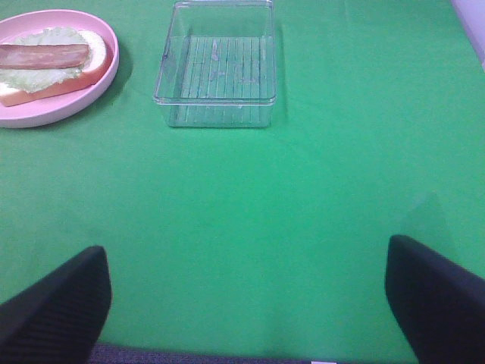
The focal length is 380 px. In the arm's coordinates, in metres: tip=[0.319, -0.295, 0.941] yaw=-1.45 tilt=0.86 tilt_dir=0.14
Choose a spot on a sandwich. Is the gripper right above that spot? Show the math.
Sandwich: pixel (45, 72)
Where the gripper would land: (241, 335)
Gap right in the picture ≈ -0.235 m
Gap up in the picture ≈ 0.293 m
Picture right, in the arm's axes = (cos(yaw), sin(yaw)) = (cos(-1.45), sin(-1.45)) = (0.121, -0.993)
Picture up, in the arm's axes = (-sin(yaw), cos(yaw)) = (0.993, 0.121)
Move = gap right × picture right + gap up × picture up = -0.235 × (0.121, -0.993) + 0.293 × (0.993, 0.121) = (0.263, 0.269) m
Target = tip + move = (0.319, -0.295) + (0.263, 0.269) = (0.582, -0.026) m
Distance to move = √(0.263² + 0.269²) = 0.376 m
Lined up (within 0.02 m)? 0.376 ≥ 0.02, so no
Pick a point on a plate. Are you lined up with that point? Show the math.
Plate: pixel (69, 114)
Where the gripper would land: (241, 335)
Gap right in the picture ≈ -0.199 m
Gap up in the picture ≈ 0.239 m
Picture right, in the arm's axes = (cos(yaw), sin(yaw)) = (cos(-1.45), sin(-1.45)) = (0.121, -0.993)
Picture up, in the arm's axes = (-sin(yaw), cos(yaw)) = (0.993, 0.121)
Move = gap right × picture right + gap up × picture up = -0.199 × (0.121, -0.993) + 0.239 × (0.993, 0.121) = (0.213, 0.227) m
Target = tip + move = (0.319, -0.295) + (0.213, 0.227) = (0.532, -0.068) m
Distance to move = √(0.213² + 0.227²) = 0.311 m
Lined up (within 0.02 m)? 0.311 ≥ 0.02, so no
